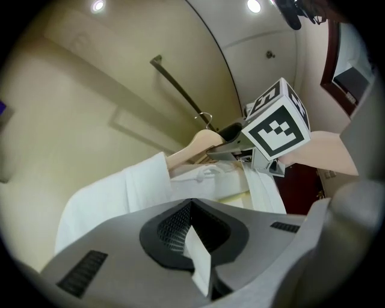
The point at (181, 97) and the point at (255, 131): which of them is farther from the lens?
point at (181, 97)
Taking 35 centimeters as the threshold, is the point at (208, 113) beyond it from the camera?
yes
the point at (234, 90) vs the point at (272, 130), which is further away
point at (234, 90)
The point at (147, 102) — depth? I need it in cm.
53.9
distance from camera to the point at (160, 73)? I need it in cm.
40.4
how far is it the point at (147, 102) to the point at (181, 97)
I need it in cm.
23.4
